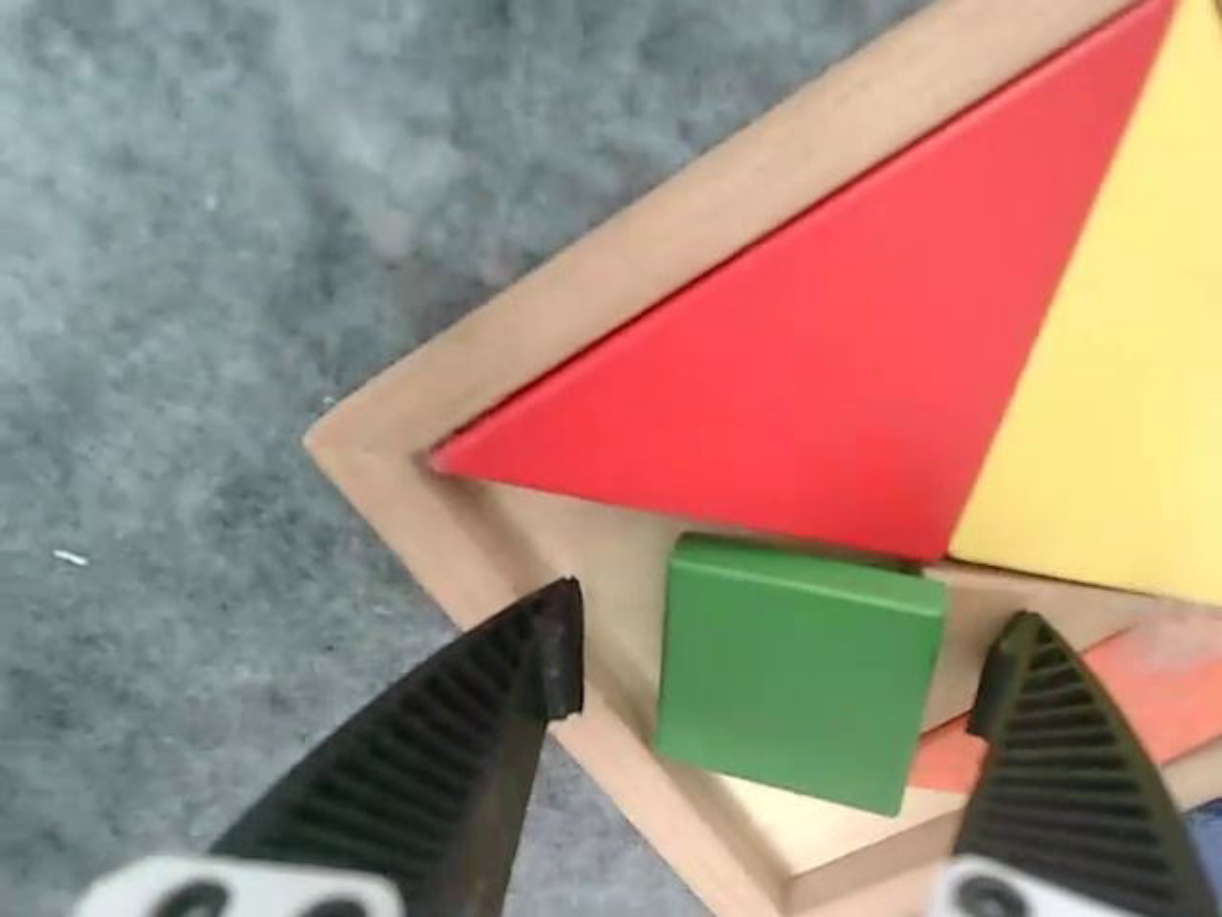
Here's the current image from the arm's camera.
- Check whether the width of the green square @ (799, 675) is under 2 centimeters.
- no
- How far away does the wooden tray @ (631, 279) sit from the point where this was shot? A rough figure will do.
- ~10 centimeters
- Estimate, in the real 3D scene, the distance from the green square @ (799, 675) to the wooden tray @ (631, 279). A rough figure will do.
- ~6 centimeters
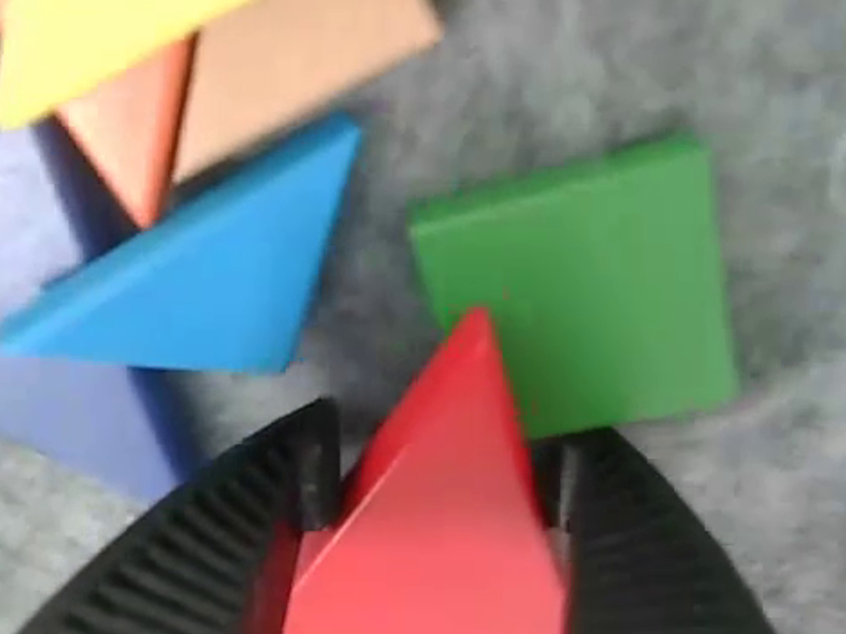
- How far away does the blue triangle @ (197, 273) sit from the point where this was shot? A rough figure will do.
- ~10 centimeters
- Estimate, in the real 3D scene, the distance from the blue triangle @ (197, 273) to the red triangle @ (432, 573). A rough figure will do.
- ~5 centimeters
